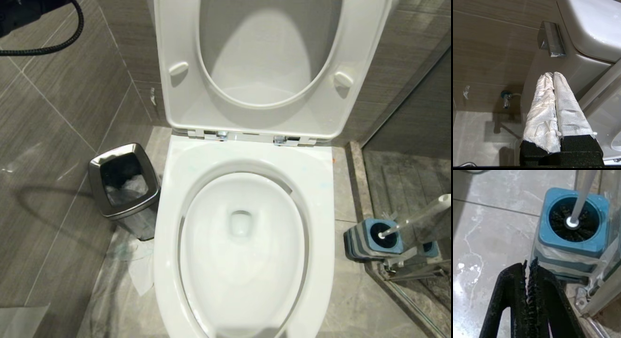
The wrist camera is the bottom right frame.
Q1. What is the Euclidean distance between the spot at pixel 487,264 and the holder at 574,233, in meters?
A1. Roughly 0.211 m.

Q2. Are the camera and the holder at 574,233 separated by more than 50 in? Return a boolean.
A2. False

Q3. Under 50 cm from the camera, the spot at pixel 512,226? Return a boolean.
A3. False

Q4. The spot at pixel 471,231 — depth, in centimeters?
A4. Roughly 74.7 cm.

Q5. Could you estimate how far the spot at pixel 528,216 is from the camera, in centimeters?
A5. Roughly 78.3 cm.

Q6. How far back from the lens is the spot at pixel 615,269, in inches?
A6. Roughly 21.1 in.

